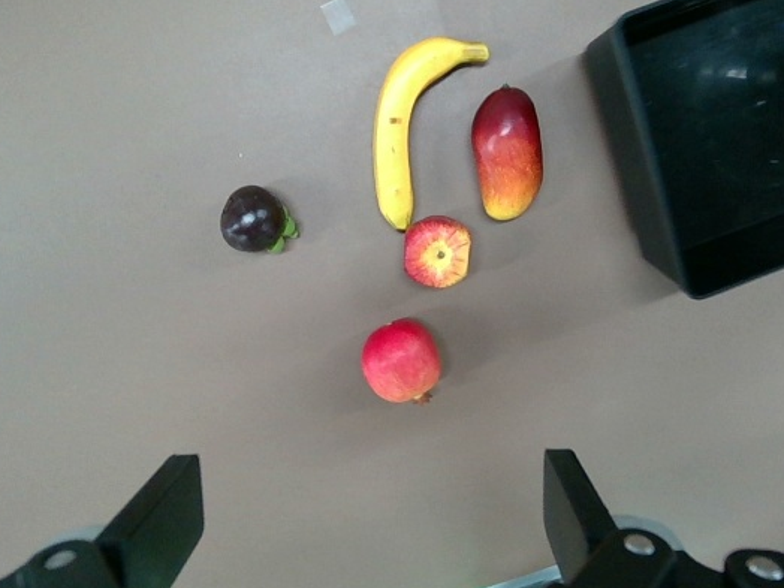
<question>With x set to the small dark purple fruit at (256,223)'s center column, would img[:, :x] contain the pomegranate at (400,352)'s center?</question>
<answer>No.</answer>
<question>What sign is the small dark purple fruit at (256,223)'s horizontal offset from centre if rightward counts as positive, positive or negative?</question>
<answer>Negative.</answer>
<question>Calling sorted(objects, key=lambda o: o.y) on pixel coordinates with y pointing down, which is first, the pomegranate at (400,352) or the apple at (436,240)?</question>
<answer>The apple.</answer>
